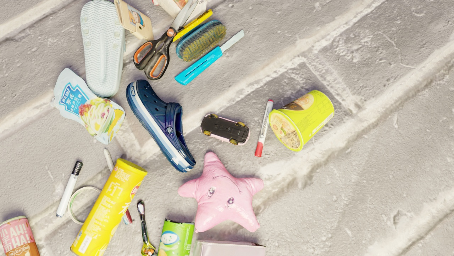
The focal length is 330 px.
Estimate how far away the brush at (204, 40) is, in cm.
83.6
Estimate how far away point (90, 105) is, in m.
0.765
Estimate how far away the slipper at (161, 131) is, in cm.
74.9
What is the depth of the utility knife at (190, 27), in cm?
83.8
